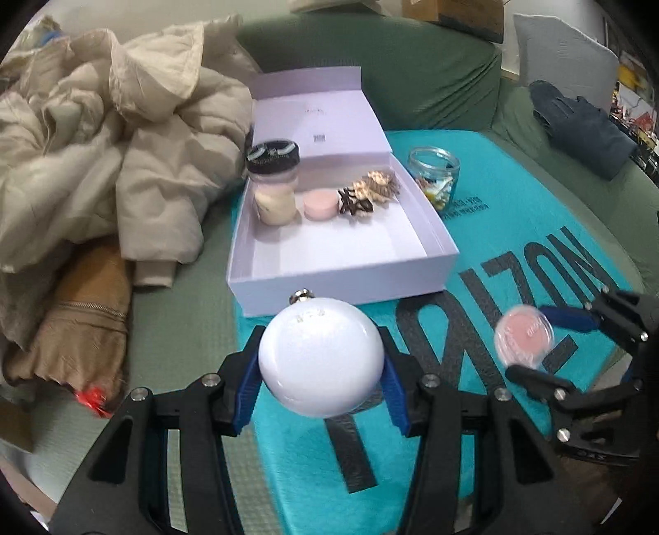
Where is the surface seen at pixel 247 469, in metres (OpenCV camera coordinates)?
(-0.065, 0.178, 0.160)

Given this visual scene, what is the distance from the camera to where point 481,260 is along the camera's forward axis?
28.3 cm

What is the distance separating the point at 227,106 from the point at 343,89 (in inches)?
10.14

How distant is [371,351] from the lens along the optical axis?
89mm

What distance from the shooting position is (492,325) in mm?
227

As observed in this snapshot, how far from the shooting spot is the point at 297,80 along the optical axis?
418 mm

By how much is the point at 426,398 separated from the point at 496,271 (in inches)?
10.95

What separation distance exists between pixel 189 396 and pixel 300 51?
58.8cm

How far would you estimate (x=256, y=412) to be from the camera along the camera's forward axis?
7.67 inches

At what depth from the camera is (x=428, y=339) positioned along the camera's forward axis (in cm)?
22.9

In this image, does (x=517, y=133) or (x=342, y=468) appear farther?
(x=517, y=133)

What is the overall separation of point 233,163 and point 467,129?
714 mm

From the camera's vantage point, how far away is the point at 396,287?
0.242 meters

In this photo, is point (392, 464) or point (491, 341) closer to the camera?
point (392, 464)

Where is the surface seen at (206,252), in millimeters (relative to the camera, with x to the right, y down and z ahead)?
(-164, -17, 336)

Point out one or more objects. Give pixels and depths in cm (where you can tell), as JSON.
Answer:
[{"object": "open lilac box", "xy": [350, 272], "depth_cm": 21.8}, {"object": "round white bottle", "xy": [321, 354], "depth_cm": 8.7}, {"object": "tan garment", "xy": [82, 325]}, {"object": "teal mat", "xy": [515, 231], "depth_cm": 31.2}, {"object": "beige puffer jacket", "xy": [107, 136]}, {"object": "pink pot", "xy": [319, 204], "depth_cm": 33.6}]

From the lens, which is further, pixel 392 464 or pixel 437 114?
pixel 437 114

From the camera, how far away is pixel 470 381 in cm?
19.4
